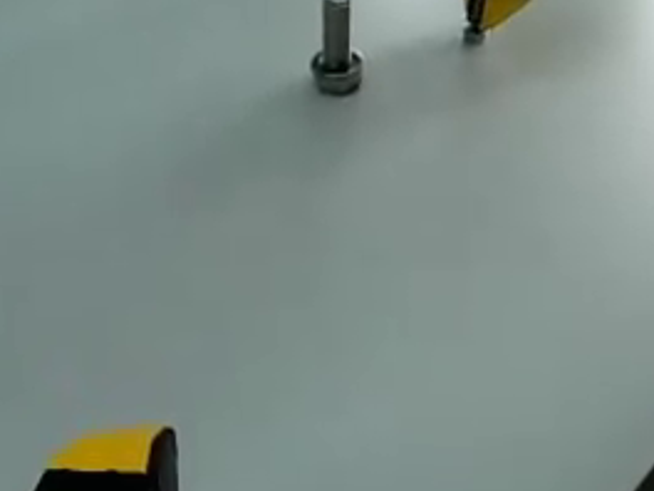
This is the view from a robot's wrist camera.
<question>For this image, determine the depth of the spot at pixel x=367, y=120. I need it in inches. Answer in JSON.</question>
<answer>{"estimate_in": 12.6}</answer>
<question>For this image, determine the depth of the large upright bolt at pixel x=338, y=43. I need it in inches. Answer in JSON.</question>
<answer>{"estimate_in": 12.3}</answer>
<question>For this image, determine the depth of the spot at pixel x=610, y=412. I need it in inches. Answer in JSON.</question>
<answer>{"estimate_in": 7.8}</answer>
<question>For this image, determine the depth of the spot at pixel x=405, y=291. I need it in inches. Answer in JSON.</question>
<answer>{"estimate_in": 9.6}</answer>
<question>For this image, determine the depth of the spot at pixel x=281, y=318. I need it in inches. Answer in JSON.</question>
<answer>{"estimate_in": 9.3}</answer>
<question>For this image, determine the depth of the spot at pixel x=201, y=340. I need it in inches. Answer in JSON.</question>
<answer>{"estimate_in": 9.1}</answer>
